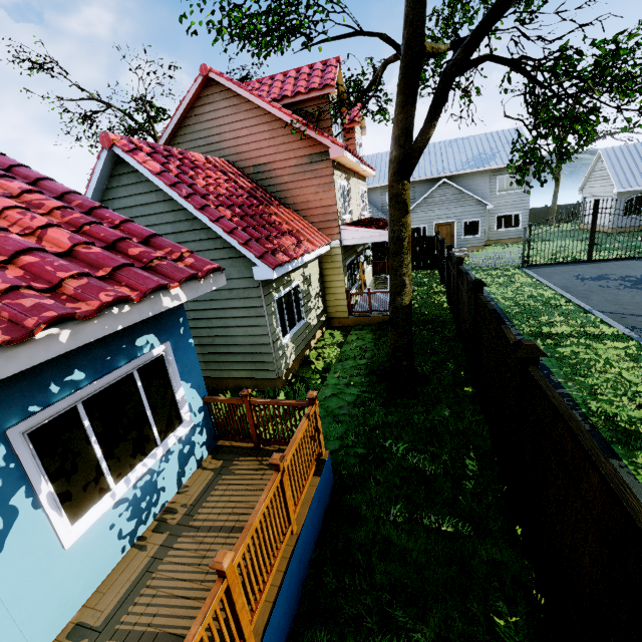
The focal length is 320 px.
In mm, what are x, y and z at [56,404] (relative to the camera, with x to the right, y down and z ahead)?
(-2581, 818, 3135)

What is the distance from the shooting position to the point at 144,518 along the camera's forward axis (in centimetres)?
411

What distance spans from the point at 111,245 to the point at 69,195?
5.14 feet

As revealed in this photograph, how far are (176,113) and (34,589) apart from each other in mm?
13540

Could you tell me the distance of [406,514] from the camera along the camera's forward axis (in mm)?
4621

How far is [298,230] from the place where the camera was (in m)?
10.3

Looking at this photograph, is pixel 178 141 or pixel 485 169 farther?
pixel 485 169

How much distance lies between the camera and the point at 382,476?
5355mm

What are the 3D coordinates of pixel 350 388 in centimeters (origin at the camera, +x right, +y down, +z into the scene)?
(76, 174, 824)

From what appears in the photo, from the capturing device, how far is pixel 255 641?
2857mm

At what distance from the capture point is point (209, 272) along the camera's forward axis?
4.43 m

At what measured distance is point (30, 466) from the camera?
291 centimetres

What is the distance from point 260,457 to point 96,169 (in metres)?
7.64

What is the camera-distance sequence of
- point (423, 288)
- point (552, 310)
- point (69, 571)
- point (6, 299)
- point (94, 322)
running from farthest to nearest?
point (423, 288)
point (552, 310)
point (69, 571)
point (94, 322)
point (6, 299)

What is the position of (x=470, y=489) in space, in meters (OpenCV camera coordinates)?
(2.31, 2.59, 4.94)

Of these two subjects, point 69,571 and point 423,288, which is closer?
point 69,571

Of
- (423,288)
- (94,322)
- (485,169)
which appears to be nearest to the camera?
(94,322)

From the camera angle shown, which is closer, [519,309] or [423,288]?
[519,309]

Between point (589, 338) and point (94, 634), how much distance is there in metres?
12.4

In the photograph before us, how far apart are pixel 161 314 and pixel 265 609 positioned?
3599 millimetres

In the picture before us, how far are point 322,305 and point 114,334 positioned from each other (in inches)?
358

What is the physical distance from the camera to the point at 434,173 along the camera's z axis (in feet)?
89.9

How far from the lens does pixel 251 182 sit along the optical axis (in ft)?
37.2
